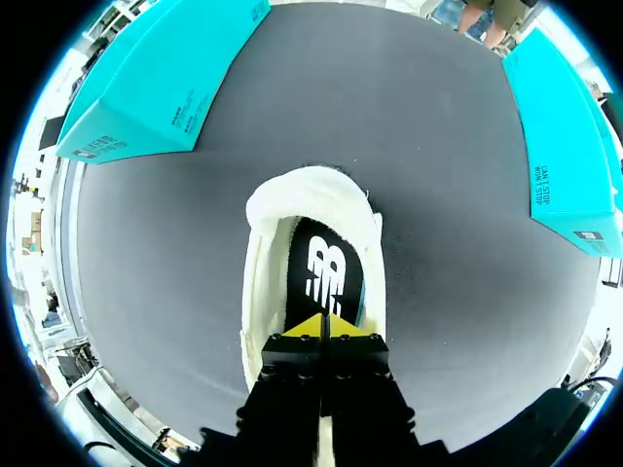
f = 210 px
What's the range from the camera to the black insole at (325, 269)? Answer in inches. 5.5
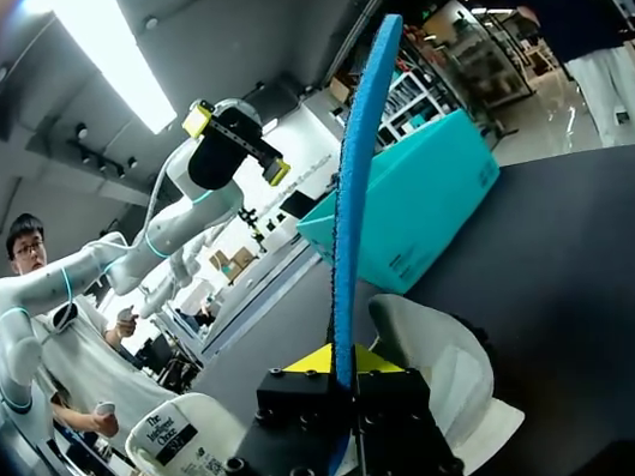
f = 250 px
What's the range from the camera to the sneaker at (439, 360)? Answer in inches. 4.4
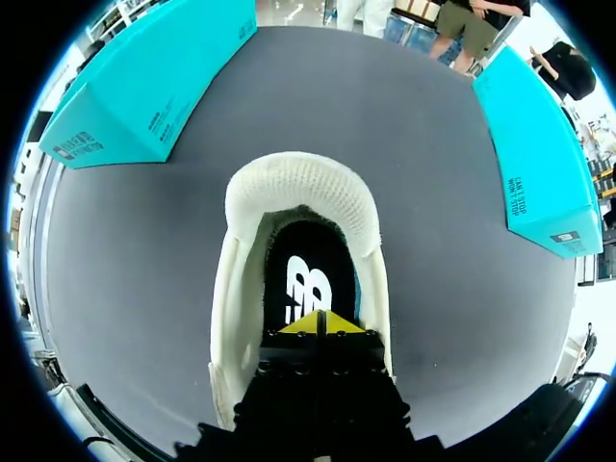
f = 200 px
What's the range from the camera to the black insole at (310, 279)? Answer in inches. 4.4
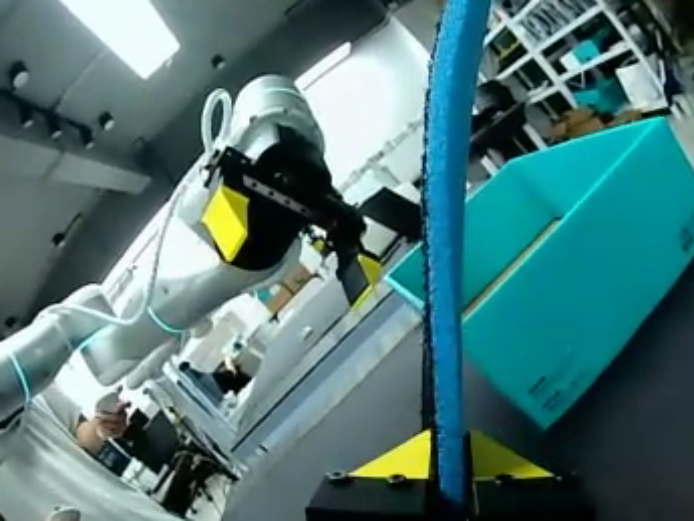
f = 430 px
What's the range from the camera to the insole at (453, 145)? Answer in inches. 2.9
